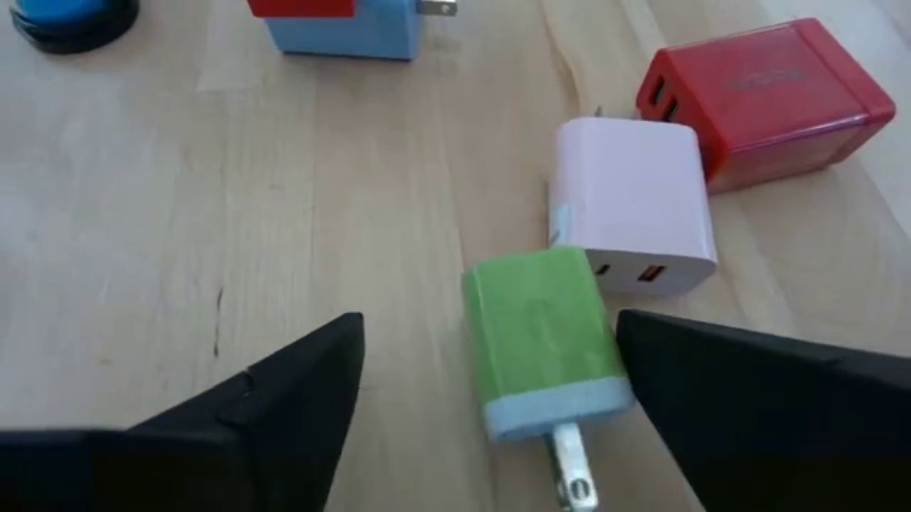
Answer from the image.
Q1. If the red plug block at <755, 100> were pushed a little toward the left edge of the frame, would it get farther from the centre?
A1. no

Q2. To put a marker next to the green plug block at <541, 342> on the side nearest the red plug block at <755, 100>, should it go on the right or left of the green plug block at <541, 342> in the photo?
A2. right

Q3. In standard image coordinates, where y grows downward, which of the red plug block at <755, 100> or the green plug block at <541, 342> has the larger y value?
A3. the green plug block

